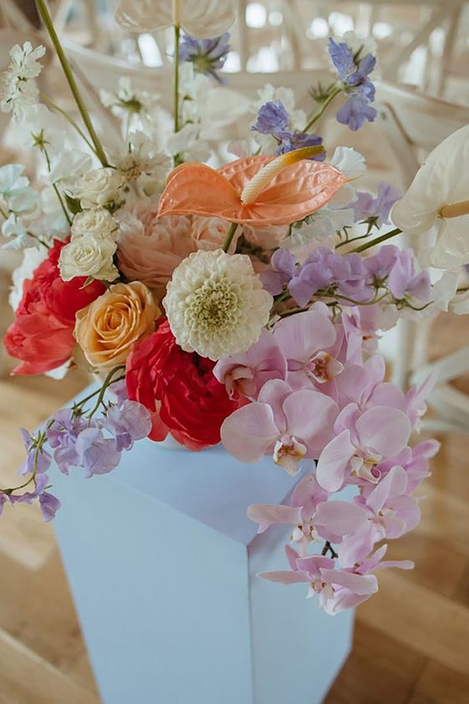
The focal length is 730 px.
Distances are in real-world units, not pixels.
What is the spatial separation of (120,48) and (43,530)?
6.05 ft

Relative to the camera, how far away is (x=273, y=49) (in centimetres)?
288

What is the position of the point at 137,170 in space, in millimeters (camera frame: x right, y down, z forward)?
(-92, -172, 691)

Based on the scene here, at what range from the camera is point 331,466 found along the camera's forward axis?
0.57m

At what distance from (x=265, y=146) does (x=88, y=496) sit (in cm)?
47

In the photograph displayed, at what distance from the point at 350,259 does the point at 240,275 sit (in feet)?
0.39

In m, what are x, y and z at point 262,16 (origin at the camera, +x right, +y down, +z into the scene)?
(0.13, -1.56, 3.39)

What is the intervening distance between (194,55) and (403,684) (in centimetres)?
103

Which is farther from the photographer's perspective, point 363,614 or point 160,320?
point 363,614

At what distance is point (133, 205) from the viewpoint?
26.9 inches

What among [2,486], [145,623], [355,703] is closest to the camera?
[145,623]

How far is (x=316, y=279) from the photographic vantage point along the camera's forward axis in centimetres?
58

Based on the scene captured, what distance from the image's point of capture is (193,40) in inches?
31.3

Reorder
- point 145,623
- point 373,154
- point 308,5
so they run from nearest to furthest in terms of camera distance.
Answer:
point 145,623 < point 373,154 < point 308,5

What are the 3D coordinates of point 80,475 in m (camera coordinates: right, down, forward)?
(-0.18, 0.15, 0.87)

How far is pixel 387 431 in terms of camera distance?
0.59 meters

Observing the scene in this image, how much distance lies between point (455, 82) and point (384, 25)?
0.80 metres

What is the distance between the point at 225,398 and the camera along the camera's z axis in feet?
2.08

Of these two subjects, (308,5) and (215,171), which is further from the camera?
(308,5)

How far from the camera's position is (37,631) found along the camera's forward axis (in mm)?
1344

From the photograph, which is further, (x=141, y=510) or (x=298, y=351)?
(x=141, y=510)

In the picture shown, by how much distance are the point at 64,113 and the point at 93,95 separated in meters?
0.59

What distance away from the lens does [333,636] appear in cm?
116
